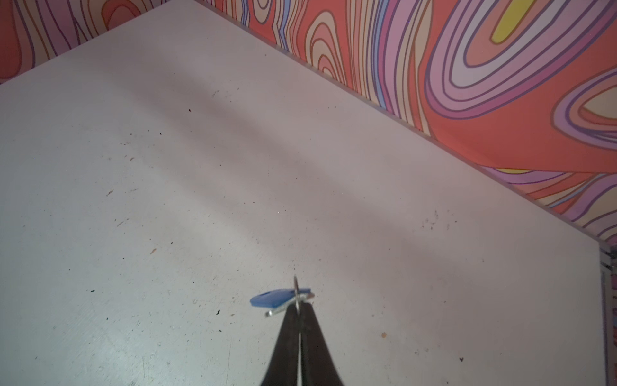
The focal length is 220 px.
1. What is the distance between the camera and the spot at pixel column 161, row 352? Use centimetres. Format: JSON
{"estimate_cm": 27.5}
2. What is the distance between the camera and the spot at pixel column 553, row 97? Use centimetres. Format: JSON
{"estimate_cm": 35.8}
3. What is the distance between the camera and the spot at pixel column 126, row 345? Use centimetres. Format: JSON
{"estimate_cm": 27.4}
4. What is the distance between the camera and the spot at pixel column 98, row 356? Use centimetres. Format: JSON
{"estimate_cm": 26.6}
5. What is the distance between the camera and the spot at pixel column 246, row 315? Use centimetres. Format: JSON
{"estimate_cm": 30.3}
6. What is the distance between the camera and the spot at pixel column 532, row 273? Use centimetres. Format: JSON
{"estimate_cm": 38.2}
